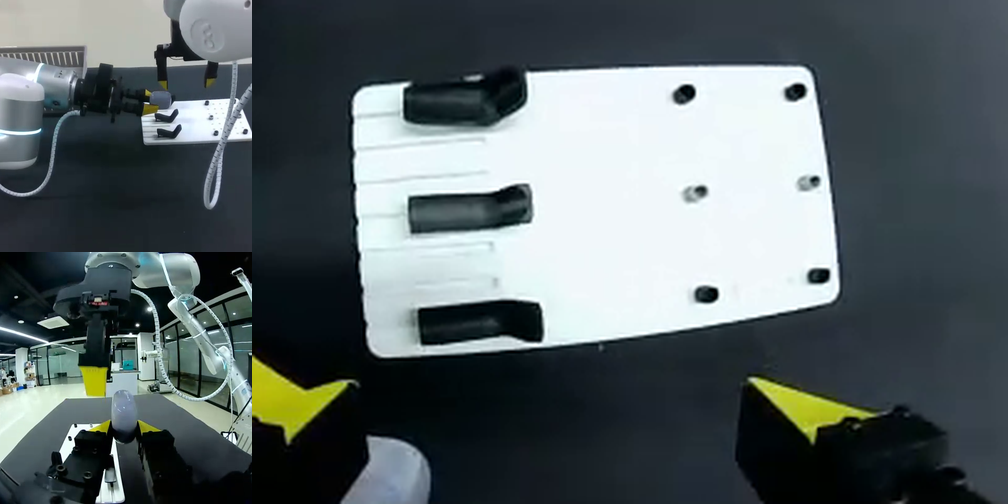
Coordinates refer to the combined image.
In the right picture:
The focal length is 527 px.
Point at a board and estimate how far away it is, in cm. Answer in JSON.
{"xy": [624, 162], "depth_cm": 30.6}
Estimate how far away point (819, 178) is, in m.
0.315
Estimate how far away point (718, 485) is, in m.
0.298
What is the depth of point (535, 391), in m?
0.292
